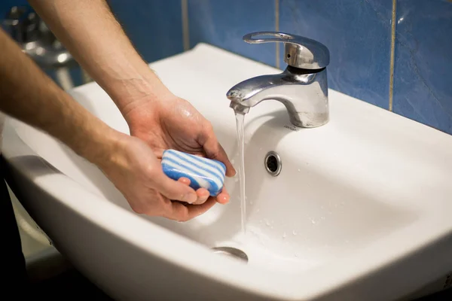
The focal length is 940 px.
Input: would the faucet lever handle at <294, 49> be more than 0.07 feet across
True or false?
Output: True
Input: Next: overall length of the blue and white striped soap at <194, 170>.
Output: 0.3 feet
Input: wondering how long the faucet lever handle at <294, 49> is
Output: 0.4 feet
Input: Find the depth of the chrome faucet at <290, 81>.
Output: 4.2 feet
